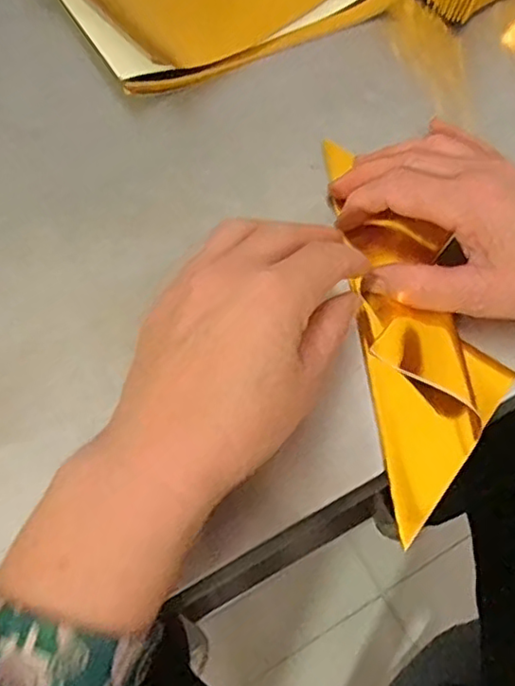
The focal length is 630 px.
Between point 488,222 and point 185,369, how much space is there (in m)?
0.165

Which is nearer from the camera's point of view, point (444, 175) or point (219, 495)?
point (219, 495)

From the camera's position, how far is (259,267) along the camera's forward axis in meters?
0.248

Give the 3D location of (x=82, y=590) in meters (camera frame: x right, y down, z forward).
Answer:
(-0.053, 0.076, 0.201)

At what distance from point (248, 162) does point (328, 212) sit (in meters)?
0.062

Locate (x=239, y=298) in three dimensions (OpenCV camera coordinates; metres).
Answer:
(-0.006, -0.017, 0.240)

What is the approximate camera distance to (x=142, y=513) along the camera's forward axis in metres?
0.213

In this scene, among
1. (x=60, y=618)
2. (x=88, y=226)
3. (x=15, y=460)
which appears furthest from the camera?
(x=88, y=226)

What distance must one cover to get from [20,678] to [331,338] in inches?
6.46

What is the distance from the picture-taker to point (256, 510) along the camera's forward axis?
14.92 inches

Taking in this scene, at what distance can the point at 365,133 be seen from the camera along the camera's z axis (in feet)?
1.292

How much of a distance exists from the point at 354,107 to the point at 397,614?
0.799 m

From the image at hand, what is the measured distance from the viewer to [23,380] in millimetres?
326

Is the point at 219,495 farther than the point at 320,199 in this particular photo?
No

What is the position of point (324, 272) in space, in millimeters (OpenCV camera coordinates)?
(28, -30, 260)

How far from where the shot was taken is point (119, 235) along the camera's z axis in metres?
0.364

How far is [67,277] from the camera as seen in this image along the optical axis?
1.152ft

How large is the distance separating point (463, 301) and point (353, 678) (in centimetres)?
80.6

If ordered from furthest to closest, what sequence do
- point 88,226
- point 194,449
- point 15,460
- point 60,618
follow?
point 88,226
point 15,460
point 194,449
point 60,618

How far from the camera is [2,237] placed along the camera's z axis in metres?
0.363

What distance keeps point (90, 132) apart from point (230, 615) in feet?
2.553

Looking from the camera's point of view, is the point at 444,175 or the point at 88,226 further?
the point at 88,226

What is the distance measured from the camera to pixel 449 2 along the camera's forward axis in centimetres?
42.5
